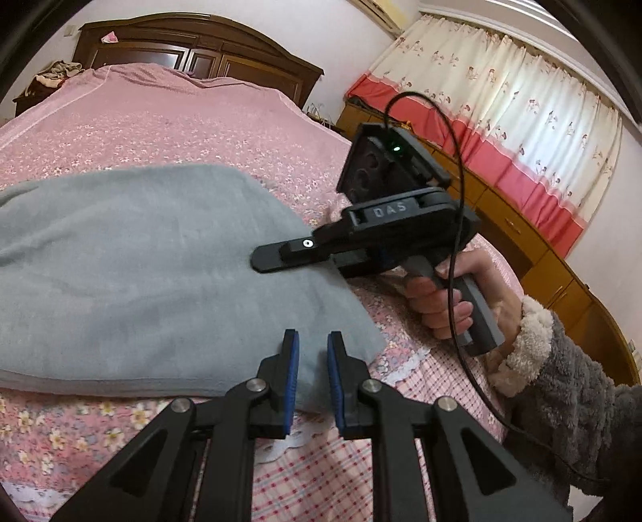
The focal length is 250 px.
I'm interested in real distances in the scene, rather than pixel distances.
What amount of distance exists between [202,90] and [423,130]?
86.70 inches

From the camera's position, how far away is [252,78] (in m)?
1.581

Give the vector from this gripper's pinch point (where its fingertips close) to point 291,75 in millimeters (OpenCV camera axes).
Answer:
(-166, -1911, 1656)

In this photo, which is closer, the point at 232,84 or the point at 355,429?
the point at 355,429

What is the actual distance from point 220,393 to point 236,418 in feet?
0.226

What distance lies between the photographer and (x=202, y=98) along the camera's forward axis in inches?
28.34

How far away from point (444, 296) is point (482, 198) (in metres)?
2.075

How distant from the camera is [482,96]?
156.7 centimetres

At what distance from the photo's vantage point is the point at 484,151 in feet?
5.739

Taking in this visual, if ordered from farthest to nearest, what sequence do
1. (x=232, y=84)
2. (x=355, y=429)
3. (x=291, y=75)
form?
(x=291, y=75)
(x=232, y=84)
(x=355, y=429)

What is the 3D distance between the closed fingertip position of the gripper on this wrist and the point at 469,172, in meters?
2.239

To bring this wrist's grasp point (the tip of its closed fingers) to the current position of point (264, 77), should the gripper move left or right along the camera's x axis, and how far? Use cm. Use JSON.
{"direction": "left", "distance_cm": 39.1}

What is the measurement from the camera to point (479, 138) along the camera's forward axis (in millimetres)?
1745

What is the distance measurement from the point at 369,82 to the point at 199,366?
3.256 metres

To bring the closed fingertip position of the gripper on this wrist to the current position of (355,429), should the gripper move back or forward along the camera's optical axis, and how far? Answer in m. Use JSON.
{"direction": "back", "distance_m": 0.039}

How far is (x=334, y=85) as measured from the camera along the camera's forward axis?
2.210 meters

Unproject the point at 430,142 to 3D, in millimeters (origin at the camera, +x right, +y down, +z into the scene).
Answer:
(1225, -1326, 2040)

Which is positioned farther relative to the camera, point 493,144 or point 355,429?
point 493,144

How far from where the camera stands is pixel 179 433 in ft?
0.240

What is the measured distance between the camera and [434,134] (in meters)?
2.044

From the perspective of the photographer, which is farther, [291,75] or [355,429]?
[291,75]

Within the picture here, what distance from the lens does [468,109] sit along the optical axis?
172.2 centimetres

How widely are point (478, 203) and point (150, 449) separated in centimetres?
226.6

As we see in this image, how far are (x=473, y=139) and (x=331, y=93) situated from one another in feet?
5.360

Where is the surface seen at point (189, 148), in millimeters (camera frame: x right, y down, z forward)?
(-181, -190, 310)

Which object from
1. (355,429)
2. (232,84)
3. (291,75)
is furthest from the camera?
(291,75)

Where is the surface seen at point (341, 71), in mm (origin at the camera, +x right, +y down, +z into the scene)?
(359, -2282, 2094)
